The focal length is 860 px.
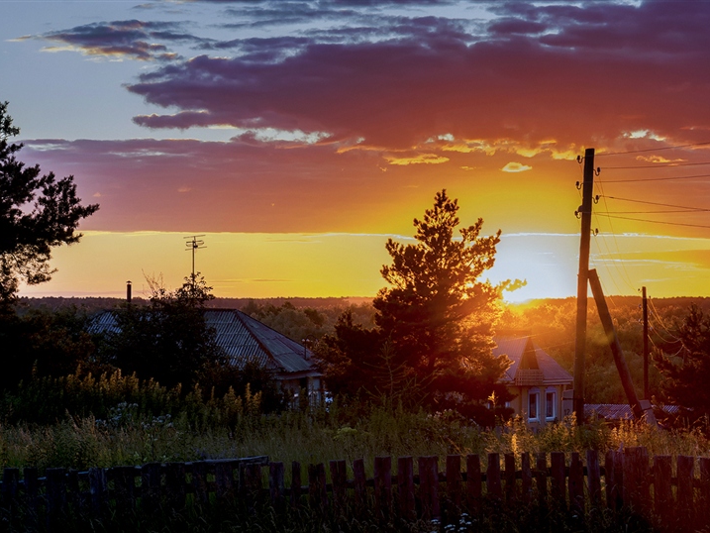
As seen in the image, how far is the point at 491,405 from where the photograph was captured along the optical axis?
3567 cm

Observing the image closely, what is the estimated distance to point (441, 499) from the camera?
9519mm

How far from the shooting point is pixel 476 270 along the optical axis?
36155 mm

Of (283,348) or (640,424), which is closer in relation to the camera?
(640,424)

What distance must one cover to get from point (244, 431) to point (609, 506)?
7333mm

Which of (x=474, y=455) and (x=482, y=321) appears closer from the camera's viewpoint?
(x=474, y=455)

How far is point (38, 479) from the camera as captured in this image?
9969mm

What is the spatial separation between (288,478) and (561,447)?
3.89 m

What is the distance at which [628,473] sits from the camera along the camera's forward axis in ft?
31.2

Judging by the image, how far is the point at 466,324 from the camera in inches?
1392

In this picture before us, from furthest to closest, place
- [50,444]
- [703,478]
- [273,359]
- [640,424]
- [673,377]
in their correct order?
1. [273,359]
2. [673,377]
3. [640,424]
4. [50,444]
5. [703,478]

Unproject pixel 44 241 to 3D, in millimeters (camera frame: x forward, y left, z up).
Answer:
(35085, 12473, 1013)

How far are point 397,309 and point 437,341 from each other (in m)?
2.03

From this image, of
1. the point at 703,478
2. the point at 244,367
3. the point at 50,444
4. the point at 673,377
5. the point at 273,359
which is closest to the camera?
the point at 703,478

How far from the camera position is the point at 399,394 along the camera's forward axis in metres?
18.1

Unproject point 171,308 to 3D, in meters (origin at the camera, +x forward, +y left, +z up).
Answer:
(38.75, 8.16, -1.88)

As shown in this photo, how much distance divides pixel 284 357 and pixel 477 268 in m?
19.9

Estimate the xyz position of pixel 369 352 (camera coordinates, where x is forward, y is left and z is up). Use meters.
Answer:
(33.38, -0.58, -3.32)

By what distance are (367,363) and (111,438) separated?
20.2m

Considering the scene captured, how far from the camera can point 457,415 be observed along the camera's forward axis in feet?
59.9

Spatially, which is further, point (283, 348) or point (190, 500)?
point (283, 348)

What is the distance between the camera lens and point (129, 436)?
42.5ft

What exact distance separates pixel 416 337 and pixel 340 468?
2485 cm
